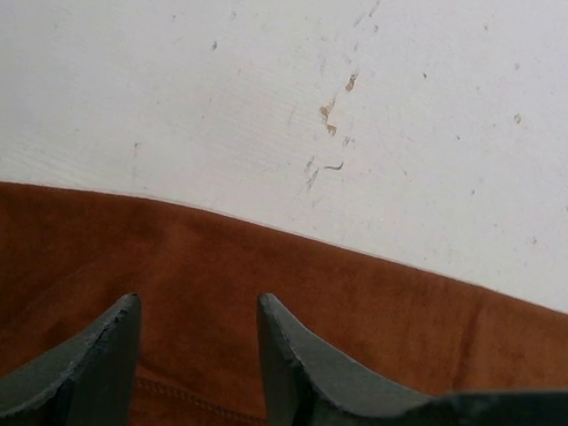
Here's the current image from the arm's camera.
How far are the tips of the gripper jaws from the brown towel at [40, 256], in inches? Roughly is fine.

6 inches away.

